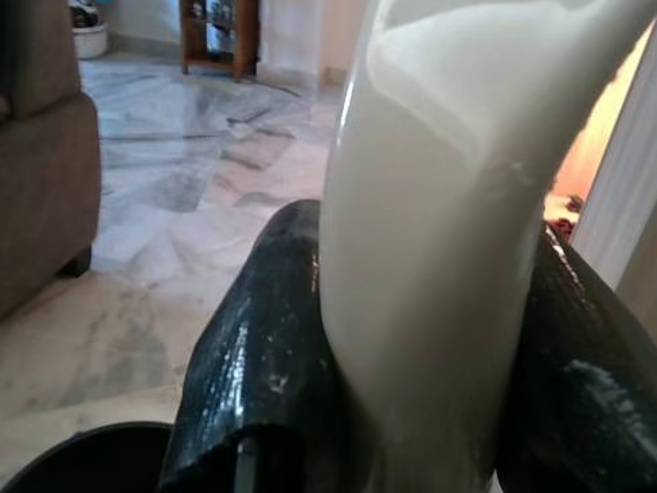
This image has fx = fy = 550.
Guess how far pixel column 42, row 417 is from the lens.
around 1002 mm

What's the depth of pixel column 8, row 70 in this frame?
around 954 mm

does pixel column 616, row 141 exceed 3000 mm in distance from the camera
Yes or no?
no

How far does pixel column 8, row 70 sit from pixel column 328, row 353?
around 1097 mm

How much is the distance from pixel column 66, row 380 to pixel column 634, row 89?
around 1316 mm

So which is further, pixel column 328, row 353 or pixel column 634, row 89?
pixel column 634, row 89

